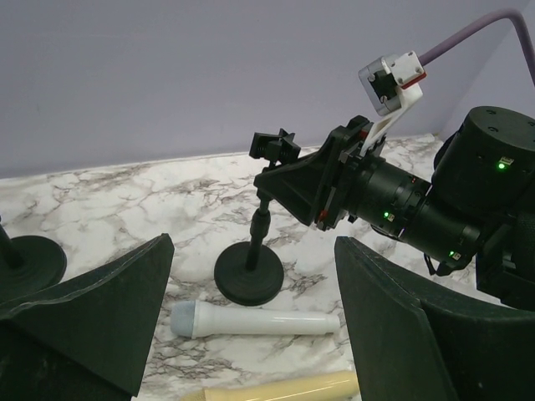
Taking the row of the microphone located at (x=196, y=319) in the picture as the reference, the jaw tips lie above it.
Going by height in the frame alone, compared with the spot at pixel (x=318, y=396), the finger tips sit higher.
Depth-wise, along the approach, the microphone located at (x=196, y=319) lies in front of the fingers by 7.1 cm.
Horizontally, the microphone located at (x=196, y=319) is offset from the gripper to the left.
